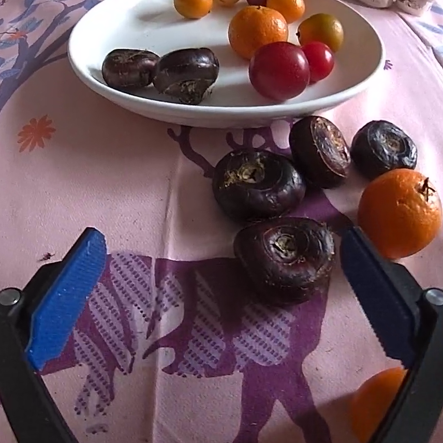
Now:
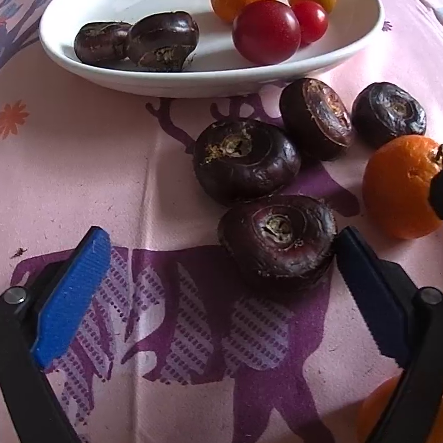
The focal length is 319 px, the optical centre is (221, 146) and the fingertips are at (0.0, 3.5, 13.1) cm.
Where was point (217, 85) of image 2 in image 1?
[234, 118]
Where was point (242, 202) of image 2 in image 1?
[255, 222]
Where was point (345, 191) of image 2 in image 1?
[343, 216]
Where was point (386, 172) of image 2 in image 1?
[379, 200]
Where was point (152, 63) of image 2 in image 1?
[176, 93]
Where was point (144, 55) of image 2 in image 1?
[170, 85]
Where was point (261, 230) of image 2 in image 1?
[270, 247]
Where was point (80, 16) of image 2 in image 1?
[106, 40]
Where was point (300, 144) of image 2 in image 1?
[305, 173]
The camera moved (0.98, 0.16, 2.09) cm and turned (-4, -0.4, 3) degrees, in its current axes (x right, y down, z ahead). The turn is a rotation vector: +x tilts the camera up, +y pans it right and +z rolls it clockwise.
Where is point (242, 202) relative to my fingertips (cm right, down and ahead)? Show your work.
In image 1: (255, 222)
Lens distortion: too large to triangulate
Depth by eye ≈ 12.7 cm
Right of the camera = (x - centre x) * depth / focal length = (242 - 221) * 12.7 / 319 = 0.8 cm
Down from the camera = (y - centre y) * depth / focal length = (202 - 146) * 12.7 / 319 = 2.2 cm
Offset = (right, down, depth) - fingertips = (0.8, 2.2, 12.7) - (0.0, 3.5, 13.1) = (0.8, -1.3, -0.4) cm
If I closed now, would that point be between the fingertips? maybe
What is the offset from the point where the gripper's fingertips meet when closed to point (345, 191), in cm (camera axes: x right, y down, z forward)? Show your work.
In image 1: (343, 216)
Lens distortion: too large to triangulate
Depth by eye ≈ 14.1 cm
Right of the camera ≈ 5.8 cm
Down from the camera ≈ 2.1 cm
Offset = (right, down, depth) - fingertips = (5.8, 2.1, 14.1) - (0.0, 3.5, 13.1) = (5.8, -1.4, 1.0) cm
If I closed now, would that point be between the fingertips? no
